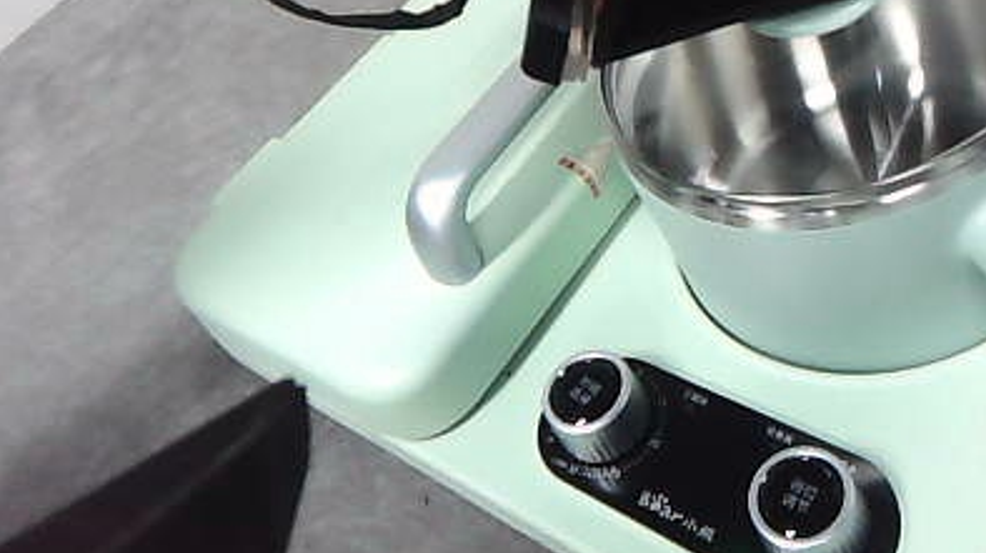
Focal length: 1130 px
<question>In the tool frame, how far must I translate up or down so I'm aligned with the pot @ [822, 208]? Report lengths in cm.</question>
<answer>6.1cm down.</answer>
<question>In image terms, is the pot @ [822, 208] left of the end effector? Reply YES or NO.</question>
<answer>NO</answer>
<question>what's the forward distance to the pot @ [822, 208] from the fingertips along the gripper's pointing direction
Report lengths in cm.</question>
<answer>About 18.6cm.</answer>
